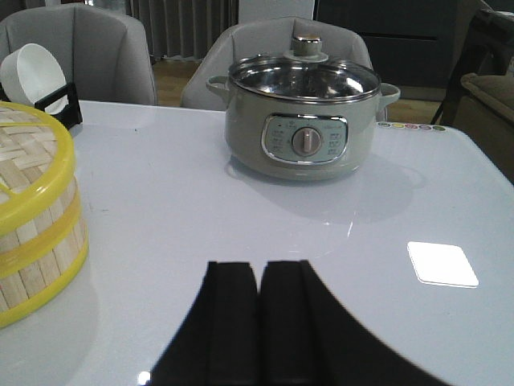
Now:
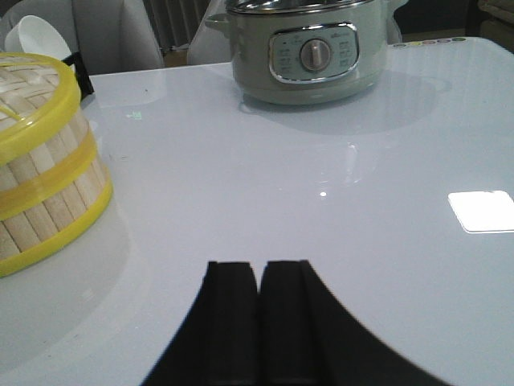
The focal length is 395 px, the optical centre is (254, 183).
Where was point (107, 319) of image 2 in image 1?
out of view
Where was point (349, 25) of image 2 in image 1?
[342, 119]
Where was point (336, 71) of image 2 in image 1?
[323, 157]
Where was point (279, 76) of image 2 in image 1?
[270, 153]
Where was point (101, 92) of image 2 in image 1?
[90, 122]
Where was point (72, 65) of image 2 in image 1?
[65, 96]
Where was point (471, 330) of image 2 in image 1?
out of view
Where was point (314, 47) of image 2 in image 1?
[306, 135]
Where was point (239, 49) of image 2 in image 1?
[235, 118]
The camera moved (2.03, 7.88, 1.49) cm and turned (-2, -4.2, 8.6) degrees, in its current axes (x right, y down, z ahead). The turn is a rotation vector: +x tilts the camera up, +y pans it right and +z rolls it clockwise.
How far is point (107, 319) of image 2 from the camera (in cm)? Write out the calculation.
In image 1: out of view, so can't triangulate
Depth by eye: about 31.3 cm
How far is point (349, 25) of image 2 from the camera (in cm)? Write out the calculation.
In image 1: (342, 119)
Lens distortion: small
Corrected for the turn = (342, 119) rotated by (2, 4.2, -8.6) degrees = (362, 88)
Parallax in y = 88 - 25 = 63 px
Pixels from centre = 88 - 183 = -95 px
Depth = (focal length * move down - pixels from centre * move ahead) / parallax = (395 * 7.88 - (-95) * 1.49) / 63 = (3112.6 - (-141.55)) / 63 = 3254.15 / 63 = 51.7 cm
